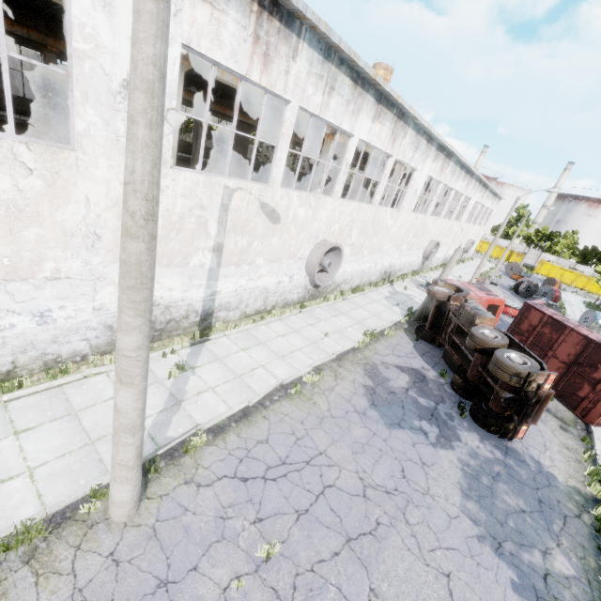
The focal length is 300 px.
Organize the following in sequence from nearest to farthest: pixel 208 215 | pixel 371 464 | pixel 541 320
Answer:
pixel 371 464
pixel 208 215
pixel 541 320

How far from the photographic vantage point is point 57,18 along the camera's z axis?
17062 millimetres

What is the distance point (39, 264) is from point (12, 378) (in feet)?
8.91

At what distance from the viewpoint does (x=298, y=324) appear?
13.5 m

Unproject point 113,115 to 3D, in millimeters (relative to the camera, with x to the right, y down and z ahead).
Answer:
(-3931, -3871, 6305)

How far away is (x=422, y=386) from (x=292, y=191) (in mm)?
9090

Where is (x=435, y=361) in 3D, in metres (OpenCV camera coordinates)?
(6.27, 2.82, 13.99)

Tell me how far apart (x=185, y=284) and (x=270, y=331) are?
13.5 feet

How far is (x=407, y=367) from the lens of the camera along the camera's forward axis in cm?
1276

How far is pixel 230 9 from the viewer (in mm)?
7016

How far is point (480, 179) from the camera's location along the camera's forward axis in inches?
1234

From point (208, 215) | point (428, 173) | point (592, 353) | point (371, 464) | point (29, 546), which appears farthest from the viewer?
point (428, 173)

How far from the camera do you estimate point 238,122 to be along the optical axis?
92.7 feet

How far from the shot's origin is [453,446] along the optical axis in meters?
9.26

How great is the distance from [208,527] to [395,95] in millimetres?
15767

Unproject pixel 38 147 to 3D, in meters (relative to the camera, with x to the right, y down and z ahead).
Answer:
(-4.96, -2.89, 5.70)

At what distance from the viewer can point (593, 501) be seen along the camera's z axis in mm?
8789

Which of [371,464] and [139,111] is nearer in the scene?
[139,111]

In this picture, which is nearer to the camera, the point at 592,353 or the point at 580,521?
the point at 580,521

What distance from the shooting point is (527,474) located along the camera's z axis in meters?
9.05

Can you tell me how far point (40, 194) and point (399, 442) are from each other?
1063cm

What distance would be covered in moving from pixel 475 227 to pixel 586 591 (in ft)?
140
